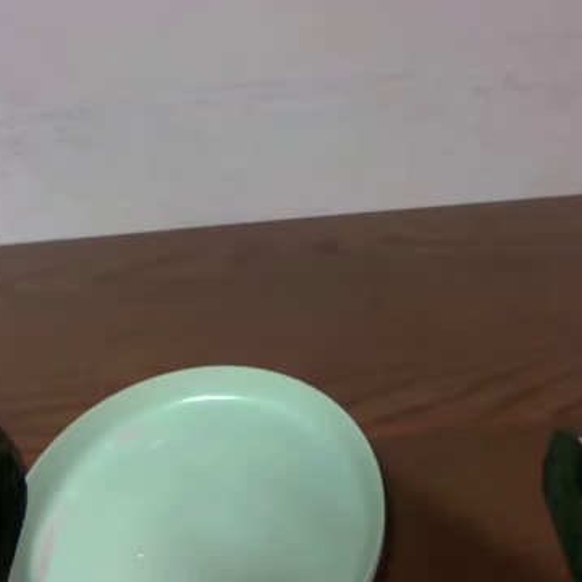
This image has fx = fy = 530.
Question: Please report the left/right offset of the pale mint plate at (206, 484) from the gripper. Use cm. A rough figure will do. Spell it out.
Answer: Left by four centimetres

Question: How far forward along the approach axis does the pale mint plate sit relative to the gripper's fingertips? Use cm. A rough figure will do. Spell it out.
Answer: Fifteen centimetres

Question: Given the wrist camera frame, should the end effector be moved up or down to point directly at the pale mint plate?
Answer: Down

